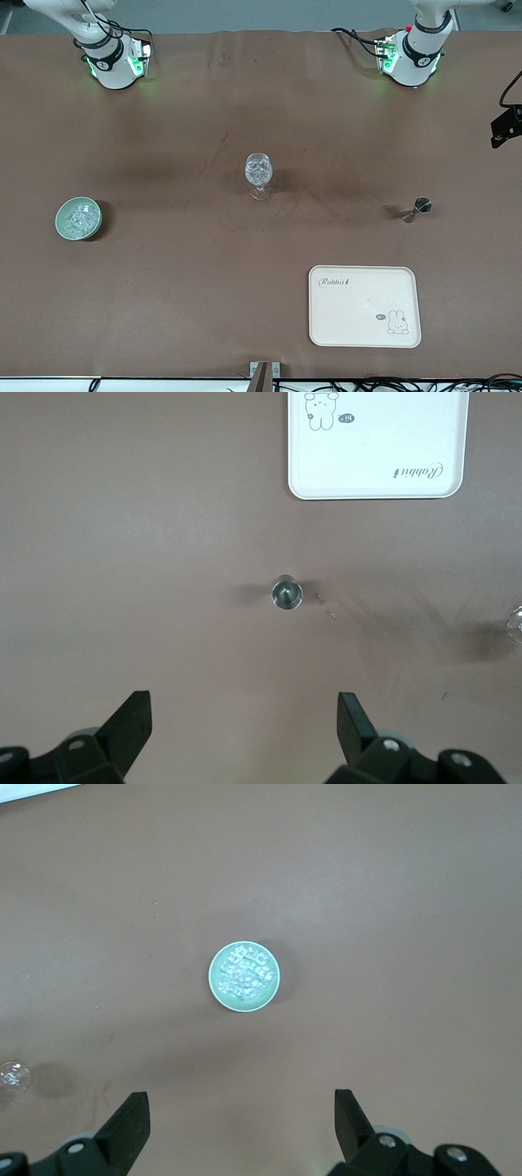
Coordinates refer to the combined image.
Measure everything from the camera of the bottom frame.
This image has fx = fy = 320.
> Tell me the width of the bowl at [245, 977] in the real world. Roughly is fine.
137mm
